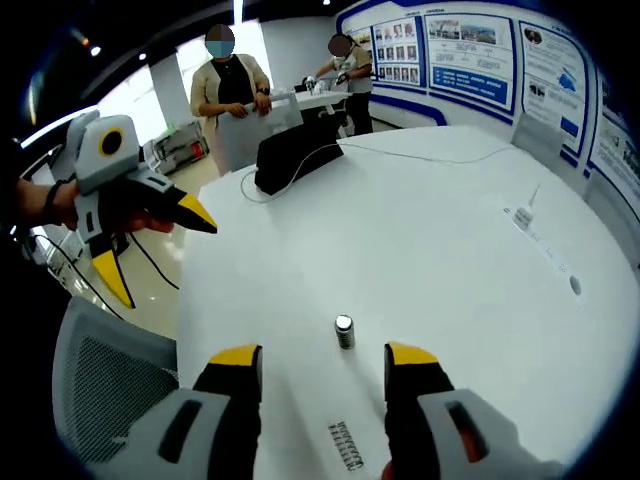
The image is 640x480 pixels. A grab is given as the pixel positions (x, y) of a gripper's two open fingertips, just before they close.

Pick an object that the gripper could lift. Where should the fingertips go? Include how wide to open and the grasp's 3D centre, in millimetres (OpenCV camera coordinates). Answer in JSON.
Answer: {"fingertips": [[325, 338], [365, 331]], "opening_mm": 36, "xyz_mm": [19, 79, 176]}

